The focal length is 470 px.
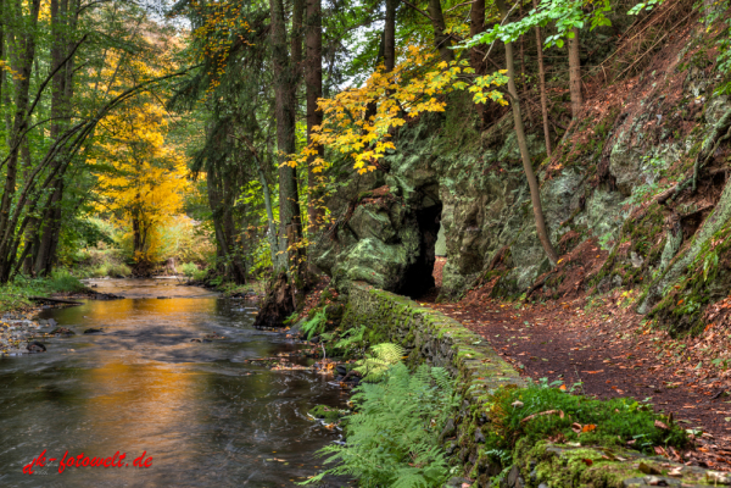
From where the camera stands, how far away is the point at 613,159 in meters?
8.54

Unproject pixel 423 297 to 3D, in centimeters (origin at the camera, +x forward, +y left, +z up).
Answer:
(1463, -179, -164)

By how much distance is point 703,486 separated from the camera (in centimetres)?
183

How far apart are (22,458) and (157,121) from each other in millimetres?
17525

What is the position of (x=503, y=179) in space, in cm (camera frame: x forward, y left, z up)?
(1174, -343, 159)

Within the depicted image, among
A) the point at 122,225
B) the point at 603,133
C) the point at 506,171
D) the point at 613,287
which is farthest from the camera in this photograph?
the point at 122,225

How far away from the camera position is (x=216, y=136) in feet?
49.6

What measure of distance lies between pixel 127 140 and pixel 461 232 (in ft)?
47.9

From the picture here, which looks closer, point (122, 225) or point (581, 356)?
point (581, 356)

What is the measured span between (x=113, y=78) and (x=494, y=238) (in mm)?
17848

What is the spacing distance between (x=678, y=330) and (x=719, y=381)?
1.11 m

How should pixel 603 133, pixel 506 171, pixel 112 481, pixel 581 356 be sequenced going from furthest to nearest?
pixel 506 171 → pixel 603 133 → pixel 581 356 → pixel 112 481

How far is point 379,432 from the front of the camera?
4496 millimetres

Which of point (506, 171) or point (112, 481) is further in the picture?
point (506, 171)

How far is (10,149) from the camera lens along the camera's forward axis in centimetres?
1288

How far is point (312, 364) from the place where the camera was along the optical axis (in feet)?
30.4

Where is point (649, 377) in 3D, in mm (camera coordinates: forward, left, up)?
(4418, -2658, -1247)

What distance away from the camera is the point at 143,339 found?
1147 centimetres

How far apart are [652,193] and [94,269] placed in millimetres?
31113

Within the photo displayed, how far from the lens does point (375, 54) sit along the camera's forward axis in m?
16.8

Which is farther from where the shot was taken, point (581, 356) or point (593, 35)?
point (593, 35)

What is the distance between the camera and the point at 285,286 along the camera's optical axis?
13734mm

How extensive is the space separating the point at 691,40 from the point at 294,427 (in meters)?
8.87
